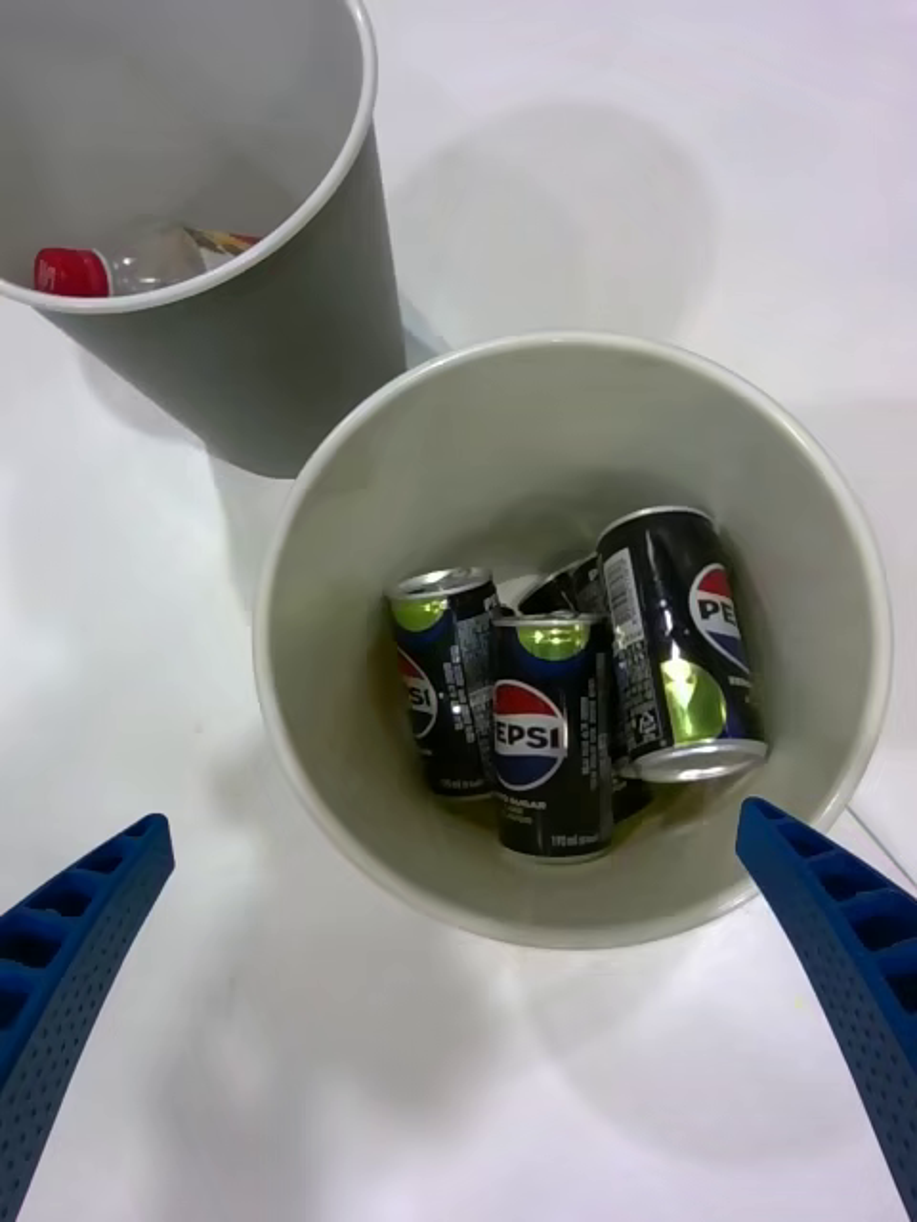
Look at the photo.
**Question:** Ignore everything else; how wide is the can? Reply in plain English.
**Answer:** To fit around the can, the fingers should spread 5.0 cm.

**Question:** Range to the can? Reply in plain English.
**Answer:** The z-distance from the camera to the can is 28.9 cm.

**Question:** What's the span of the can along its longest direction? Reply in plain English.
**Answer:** The estimate for the length of the can is 11.3 cm.

